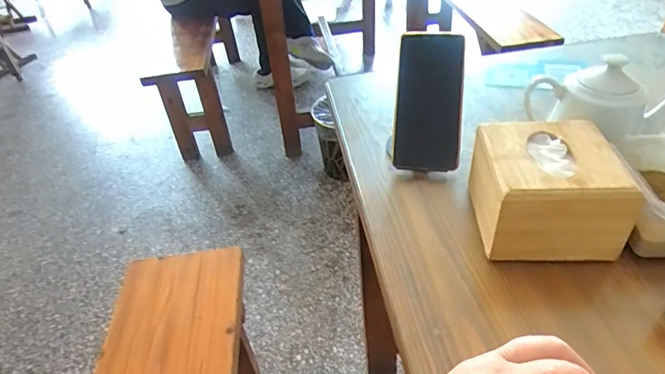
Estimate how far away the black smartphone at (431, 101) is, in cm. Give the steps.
Edge pixels: (432, 32), (422, 171)
Actual span parallel to the image plane ≈ 16.3 cm
Span in pixels = √((432 − 422)² + (171 − 32)²) = 139 px
Focal length ≈ 450 px
Depth = focal length × actual span ÷ span in pixels = 450 × 16.3 ÷ 139 = 52.8 cm
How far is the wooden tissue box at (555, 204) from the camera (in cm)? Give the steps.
Edge pixels: (468, 189), (640, 189)
Actual span parallel to the image plane ≈ 16.8 cm
Span in pixels = 640 − 468 = 172 px
Depth = focal length × actual span ÷ span in pixels = 450 × 16.8 ÷ 172 = 44.0 cm
